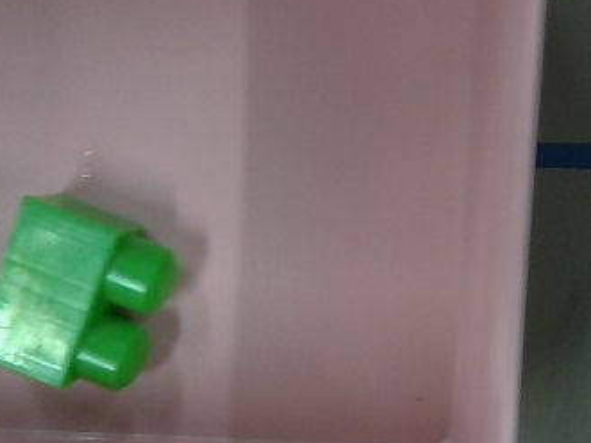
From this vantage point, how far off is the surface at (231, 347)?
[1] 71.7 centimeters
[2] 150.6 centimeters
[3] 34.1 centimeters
3
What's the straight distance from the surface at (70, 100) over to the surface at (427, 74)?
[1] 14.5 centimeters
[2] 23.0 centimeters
1
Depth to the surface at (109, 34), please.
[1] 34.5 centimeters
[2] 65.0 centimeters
1
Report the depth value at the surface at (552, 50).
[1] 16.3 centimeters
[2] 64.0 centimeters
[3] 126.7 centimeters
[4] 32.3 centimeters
4
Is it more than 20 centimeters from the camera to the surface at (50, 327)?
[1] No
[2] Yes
2
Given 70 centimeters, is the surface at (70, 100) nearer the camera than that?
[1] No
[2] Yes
2
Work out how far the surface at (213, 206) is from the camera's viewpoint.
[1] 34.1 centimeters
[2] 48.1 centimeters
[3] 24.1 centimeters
1
